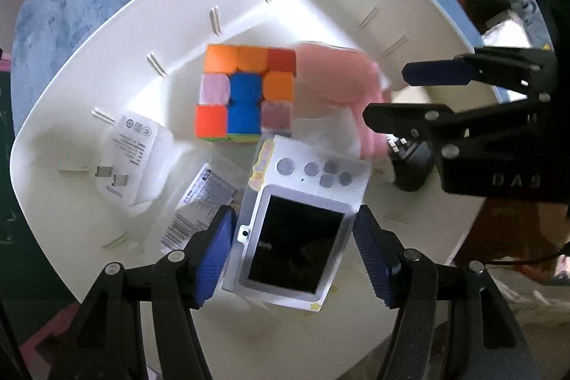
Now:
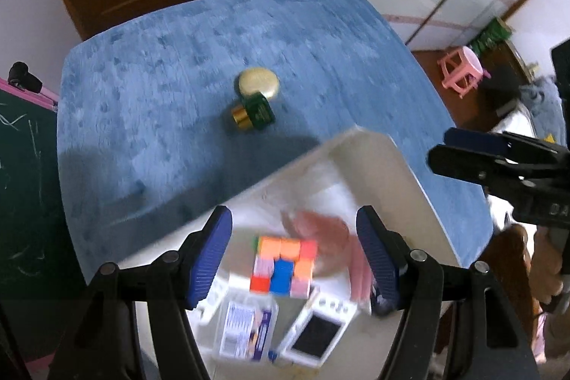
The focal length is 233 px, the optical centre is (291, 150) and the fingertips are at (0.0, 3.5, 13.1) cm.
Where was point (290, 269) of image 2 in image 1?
[257, 89]
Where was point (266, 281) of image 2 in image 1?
[221, 113]
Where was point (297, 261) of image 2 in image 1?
[265, 75]
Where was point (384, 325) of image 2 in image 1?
[419, 202]
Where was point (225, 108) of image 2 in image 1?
out of view
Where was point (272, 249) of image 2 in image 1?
[224, 62]
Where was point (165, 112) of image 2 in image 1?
out of view
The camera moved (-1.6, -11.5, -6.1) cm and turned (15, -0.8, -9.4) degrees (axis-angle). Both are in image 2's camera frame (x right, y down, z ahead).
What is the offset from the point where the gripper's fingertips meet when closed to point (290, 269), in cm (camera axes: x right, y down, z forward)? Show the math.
Same point in image 1: (257, 89)
Lens distortion: too large to triangulate
Estimated depth ≈ 19.0 cm
Right of the camera ≈ -0.1 cm
Down from the camera ≈ 10.7 cm
From the fingertips = (right, down, depth) - fingertips = (-0.1, 10.7, 19.0) - (0.0, 3.5, 13.1) = (-0.1, 7.2, 5.9) cm
Between the fingers? no
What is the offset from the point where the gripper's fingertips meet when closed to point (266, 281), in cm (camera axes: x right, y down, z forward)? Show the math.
Same point in image 1: (221, 113)
Lens distortion: too large to triangulate
Estimated depth ≈ 18.3 cm
Right of the camera ≈ -2.2 cm
Down from the camera ≈ 11.7 cm
From the fingertips = (right, down, depth) - fingertips = (-2.2, 11.7, 18.3) - (0.0, 3.5, 13.1) = (-2.2, 8.2, 5.2) cm
Between the fingers? no
